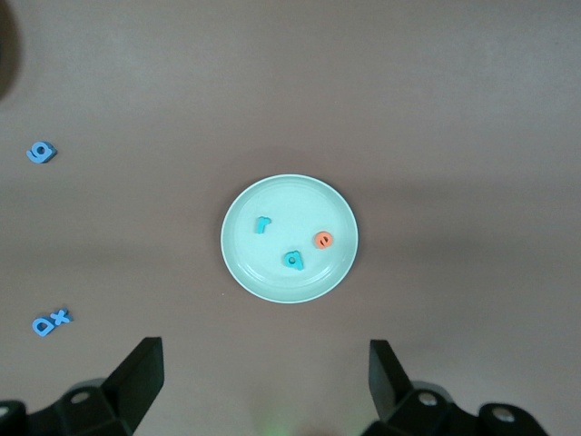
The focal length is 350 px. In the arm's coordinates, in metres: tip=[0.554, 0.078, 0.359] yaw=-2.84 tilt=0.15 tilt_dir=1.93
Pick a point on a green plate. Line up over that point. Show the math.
Green plate: pixel (271, 200)
Going straight down, the gripper lands at: (280, 195)
Gap right in the image ≈ -0.013 m
Gap up in the image ≈ -0.007 m
Image right, in the arm's axes = (cos(yaw), sin(yaw)) = (cos(-2.84), sin(-2.84)) = (-0.955, -0.297)
Image up, in the arm's axes = (-sin(yaw), cos(yaw)) = (0.297, -0.955)
Move = gap right · image right + gap up · image up = -0.013 · (-0.955, -0.297) + (-0.007) · (0.297, -0.955) = (0.010, 0.011) m
Goal = tip + move = (0.554, 0.078) + (0.010, 0.011) = (0.564, 0.089) m
Distance to move = √(0.010² + 0.011²) = 0.015 m
Lined up before the move (within 0.02 m)? 0.015 < 0.02, so yes
